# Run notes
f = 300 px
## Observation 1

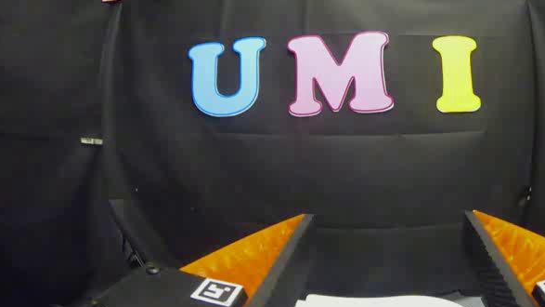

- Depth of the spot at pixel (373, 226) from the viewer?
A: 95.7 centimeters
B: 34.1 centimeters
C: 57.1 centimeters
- A
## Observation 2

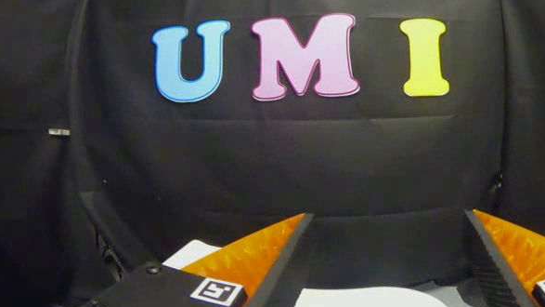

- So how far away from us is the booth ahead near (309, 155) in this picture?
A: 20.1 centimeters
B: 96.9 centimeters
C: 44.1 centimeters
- B
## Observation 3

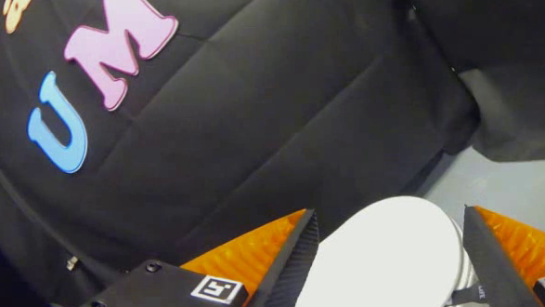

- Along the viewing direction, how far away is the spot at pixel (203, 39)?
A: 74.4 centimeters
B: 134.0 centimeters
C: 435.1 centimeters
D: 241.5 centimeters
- A
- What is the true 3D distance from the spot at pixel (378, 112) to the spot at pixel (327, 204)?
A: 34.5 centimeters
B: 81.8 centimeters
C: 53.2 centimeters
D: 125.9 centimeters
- A
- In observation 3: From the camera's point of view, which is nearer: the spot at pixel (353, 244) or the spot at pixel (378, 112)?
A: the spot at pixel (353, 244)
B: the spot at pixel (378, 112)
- A
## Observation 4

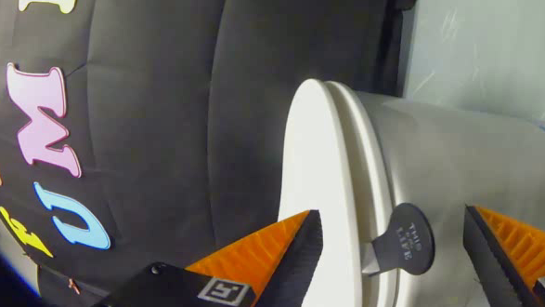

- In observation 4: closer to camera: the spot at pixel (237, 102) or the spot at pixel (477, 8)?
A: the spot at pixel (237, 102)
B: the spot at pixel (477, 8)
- B
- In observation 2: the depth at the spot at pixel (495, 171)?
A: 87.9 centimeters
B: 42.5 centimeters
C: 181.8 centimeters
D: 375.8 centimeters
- A
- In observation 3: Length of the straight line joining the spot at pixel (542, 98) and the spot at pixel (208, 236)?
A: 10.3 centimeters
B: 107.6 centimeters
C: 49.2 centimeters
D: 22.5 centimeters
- B
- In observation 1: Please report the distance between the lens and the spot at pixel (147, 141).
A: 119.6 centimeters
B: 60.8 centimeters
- A
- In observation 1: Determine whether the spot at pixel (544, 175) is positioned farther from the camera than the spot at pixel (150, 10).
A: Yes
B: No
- B
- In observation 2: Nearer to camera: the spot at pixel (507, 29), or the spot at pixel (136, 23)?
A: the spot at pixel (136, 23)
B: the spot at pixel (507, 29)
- B
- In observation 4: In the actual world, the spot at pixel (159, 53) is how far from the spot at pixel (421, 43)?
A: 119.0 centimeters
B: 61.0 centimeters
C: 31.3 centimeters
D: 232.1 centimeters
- B
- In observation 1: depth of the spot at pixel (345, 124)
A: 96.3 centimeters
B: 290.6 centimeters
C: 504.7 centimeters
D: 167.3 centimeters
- A
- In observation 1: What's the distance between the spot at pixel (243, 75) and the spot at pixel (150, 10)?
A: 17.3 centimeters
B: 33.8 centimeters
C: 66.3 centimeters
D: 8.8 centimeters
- C
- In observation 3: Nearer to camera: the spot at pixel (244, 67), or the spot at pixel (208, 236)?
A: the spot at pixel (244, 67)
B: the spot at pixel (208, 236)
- A
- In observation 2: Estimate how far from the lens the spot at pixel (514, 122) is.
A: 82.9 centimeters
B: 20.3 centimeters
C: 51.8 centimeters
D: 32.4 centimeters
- A
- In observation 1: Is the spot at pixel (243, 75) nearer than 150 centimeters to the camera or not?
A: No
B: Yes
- B
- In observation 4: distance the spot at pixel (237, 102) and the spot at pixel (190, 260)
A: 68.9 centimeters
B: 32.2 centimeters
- A
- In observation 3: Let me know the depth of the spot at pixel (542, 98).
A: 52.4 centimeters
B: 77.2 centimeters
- A
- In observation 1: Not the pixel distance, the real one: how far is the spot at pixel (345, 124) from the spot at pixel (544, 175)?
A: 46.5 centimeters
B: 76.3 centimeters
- B
